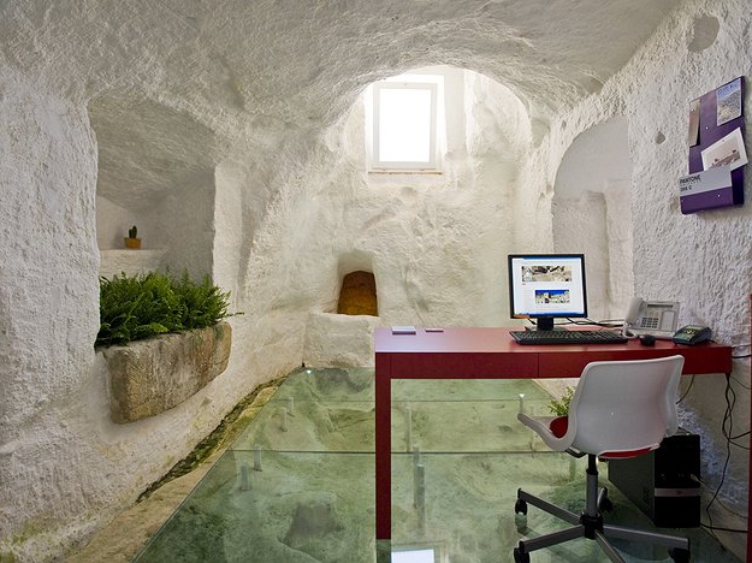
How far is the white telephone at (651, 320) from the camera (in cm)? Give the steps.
Opposite edges: (625, 317), (678, 317)
True size parallel to the image plane ≈ 29.8 cm
Size in the image = 678 - 625 = 53 px
Focal length ≈ 450 px
Depth = focal length × true size / size in the image = 450 × 29.8 / 53 = 253.0 cm
